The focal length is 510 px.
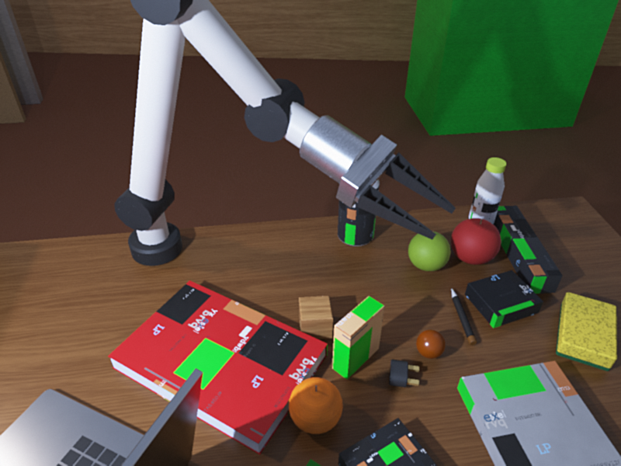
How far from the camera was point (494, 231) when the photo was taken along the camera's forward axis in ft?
2.732

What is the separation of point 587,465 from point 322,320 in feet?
1.174

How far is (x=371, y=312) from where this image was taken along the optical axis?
26.17 inches

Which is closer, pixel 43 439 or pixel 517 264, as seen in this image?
pixel 43 439

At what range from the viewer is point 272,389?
0.650 meters

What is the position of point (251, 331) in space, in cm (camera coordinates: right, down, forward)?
(-8.3, 13.9, 72.3)

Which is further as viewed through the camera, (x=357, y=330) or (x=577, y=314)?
(x=577, y=314)

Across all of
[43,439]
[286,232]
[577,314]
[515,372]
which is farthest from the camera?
[286,232]

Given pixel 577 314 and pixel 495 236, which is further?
pixel 495 236

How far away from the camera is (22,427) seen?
624 mm

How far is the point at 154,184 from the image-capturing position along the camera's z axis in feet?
2.547

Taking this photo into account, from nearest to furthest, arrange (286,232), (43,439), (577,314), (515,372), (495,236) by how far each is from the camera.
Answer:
(43,439), (515,372), (577,314), (495,236), (286,232)

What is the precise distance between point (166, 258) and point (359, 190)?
37.2cm

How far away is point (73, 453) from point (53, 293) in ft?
0.992

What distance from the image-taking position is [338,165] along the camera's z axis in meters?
0.683

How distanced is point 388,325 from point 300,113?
1.109ft

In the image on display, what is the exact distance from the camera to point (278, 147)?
285.7 cm

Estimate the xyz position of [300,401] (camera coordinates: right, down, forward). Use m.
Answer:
(-0.012, 0.200, 0.605)

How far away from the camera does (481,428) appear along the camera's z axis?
2.050ft

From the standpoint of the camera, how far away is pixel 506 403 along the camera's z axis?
63.9 centimetres

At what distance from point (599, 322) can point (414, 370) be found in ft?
0.936

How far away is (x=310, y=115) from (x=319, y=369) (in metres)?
0.353

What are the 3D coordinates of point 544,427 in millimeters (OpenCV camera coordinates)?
(282, 234, 614)
